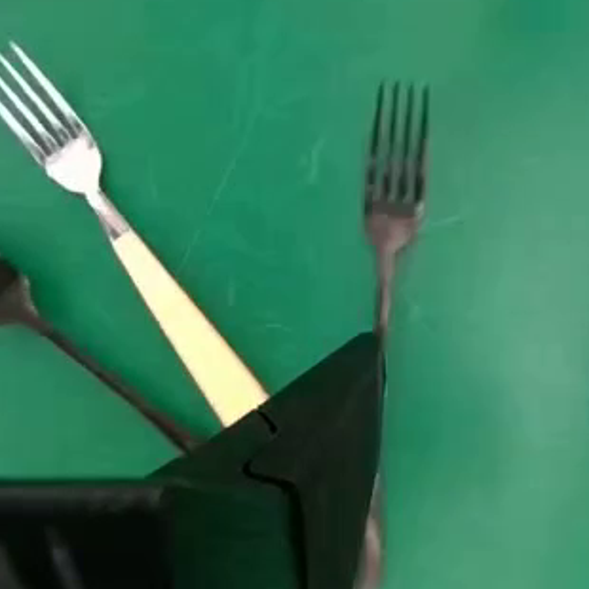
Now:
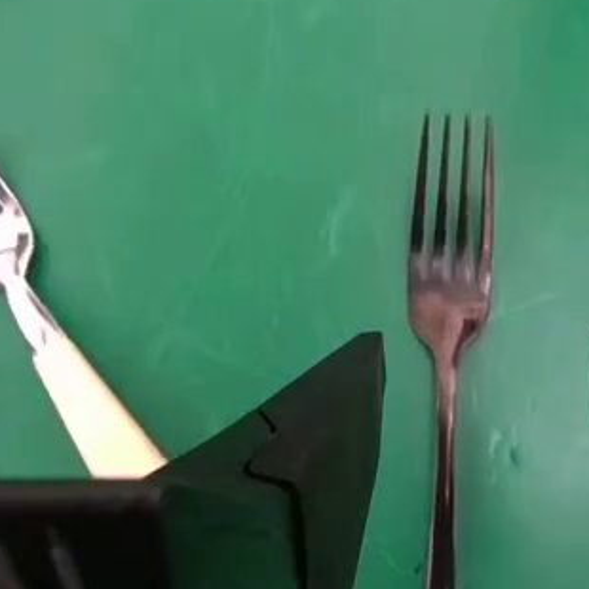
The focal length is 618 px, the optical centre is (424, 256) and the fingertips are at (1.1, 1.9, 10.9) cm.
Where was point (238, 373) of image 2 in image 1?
[249, 259]
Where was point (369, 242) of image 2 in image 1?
[340, 169]
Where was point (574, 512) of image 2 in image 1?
[479, 373]
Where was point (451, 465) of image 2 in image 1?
[384, 330]
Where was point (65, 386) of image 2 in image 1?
[137, 267]
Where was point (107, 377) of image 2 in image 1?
[163, 260]
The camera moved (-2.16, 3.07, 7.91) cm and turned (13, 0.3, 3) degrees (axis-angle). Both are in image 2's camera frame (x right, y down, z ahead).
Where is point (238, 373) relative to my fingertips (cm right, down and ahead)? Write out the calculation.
Match in image 1: (249, 259)
Lens distortion: small
With the camera's turn undone = (249, 259) rotated by (-13, -0.3, -3) degrees = (244, 412)
Shift in y = 412 - 373 = 39 px
Pixels from centre = 412 - 256 = 156 px
Depth = (focal length × move down - pixels from centre × move ahead) / shift = (618 × 3.07 - 156 × 7.91) / 39 = (1897.26 - 1233.96) / 39 = 663.3 / 39 = 17.0 cm
Right of the camera = (x - centre x) × depth / focal length = (238 - 424) × 17.0 / 618 = -5.1 cm
Down from the camera = (y - centre y) × depth / focal length = (373 - 256) × 17.0 / 618 = 3.2 cm
From the fingertips = (right, down, depth) - fingertips = (-5.1, 3.2, 17.0) - (1.1, 1.9, 10.9) = (-6.2, 1.3, 6.1) cm
Would the fingertips close on that exact spot? no
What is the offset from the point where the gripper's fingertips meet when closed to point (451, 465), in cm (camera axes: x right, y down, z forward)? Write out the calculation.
Match in image 1: (384, 330)
Lens distortion: small
With the camera's turn undone = (384, 330) rotated by (-13, -0.3, -3) degrees = (386, 481)
Shift in x = 386 - 451 = -65 px
Pixels from centre = 386 - 424 = -38 px
Depth = (focal length × move right - pixels from centre × move ahead) / shift = (618 × (-2.16) - (-38) × 7.91) / (-65) = (-1334.88 - (-300.58)) / (-65) = -1034.3 / (-65) = 15.9 cm
Right of the camera = (x - centre x) × depth / focal length = (451 - 424) × 15.9 / 618 = 0.7 cm
Down from the camera = (y - centre y) × depth / focal length = (465 - 256) × 15.9 / 618 = 5.4 cm
From the fingertips = (right, down, depth) - fingertips = (0.7, 5.4, 15.9) - (1.1, 1.9, 10.9) = (-0.4, 3.5, 5.0) cm
Would the fingertips close on that exact spot? no
